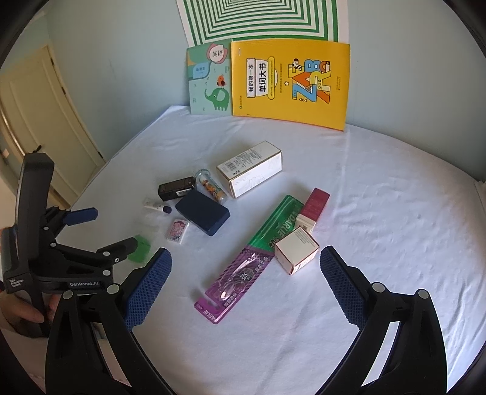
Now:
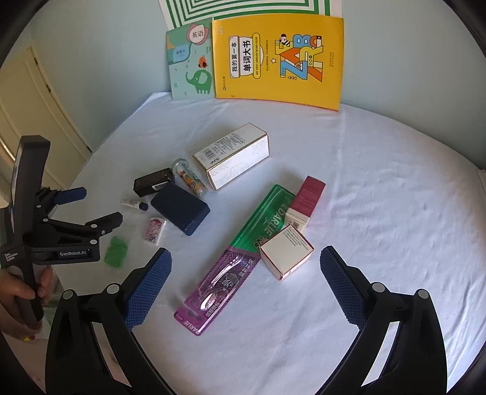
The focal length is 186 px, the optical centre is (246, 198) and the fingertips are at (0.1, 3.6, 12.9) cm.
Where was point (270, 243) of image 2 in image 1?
[283, 241]
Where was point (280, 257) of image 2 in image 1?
[291, 252]
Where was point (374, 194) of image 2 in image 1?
[372, 205]
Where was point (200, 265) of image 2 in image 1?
[220, 261]
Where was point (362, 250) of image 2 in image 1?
[361, 251]
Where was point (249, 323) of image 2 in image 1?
[263, 312]
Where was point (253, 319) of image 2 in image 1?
[266, 309]
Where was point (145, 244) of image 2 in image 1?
[167, 243]
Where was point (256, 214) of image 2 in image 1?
[271, 219]
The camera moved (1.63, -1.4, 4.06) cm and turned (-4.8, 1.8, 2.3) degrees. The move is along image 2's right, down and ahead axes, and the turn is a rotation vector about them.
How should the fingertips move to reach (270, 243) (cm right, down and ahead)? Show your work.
In image 1: (283, 241)
Lens distortion: small
Without the rotation = (283, 241) rotated by (4.8, -1.8, -2.3) degrees = (278, 223)
Disparity in y = 223 - 243 = -20 px
Pixels from centre = 223 - 198 = 25 px
Depth = (focal length · move down - pixels from centre · move ahead) / disparity = (186 · (-1.4) - 25 · 4.06) / (-20) = (-260.4 - 101.5) / (-20) = -361.9 / (-20) = 18.1 cm
Right of the camera ≈ 2.5 cm
Down from the camera ≈ 4.4 cm
Offset = (right, down, depth) - fingertips = (2.5, 4.4, 18.1) - (0.1, 3.6, 12.9) = (2.4, 0.8, 5.2) cm
Is that point where the fingertips would close? no
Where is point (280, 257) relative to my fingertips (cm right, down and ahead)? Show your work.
In image 1: (291, 252)
Lens distortion: small
Without the rotation = (291, 252) rotated by (4.8, -1.8, -2.3) degrees = (286, 233)
Disparity in y = 233 - 257 = -24 px
Pixels from centre = 233 - 198 = 35 px
Depth = (focal length · move down - pixels from centre · move ahead) / disparity = (186 · (-1.4) - 35 · 4.06) / (-24) = (-260.4 - 142.1) / (-24) = -402.5 / (-24) = 16.8 cm
Right of the camera ≈ 3.2 cm
Down from the camera ≈ 5.6 cm
Offset = (right, down, depth) - fingertips = (3.2, 5.6, 16.8) - (0.1, 3.6, 12.9) = (3.1, 2.0, 3.9) cm
Is that point where the fingertips would close? no
